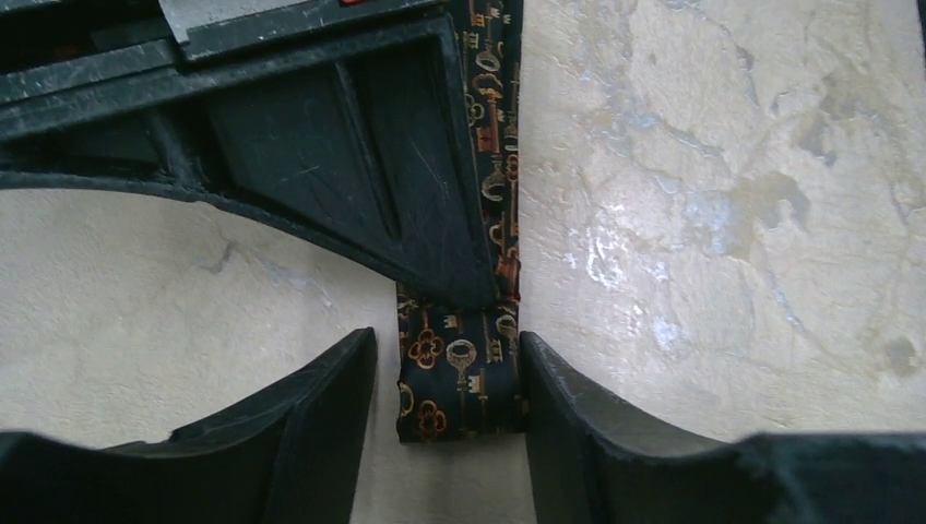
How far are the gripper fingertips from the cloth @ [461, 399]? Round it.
2 cm
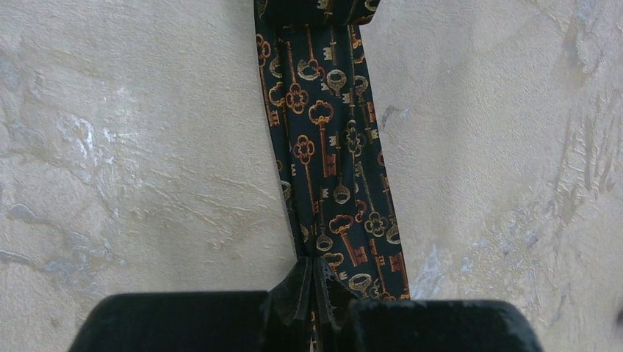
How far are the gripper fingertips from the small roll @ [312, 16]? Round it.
10 cm
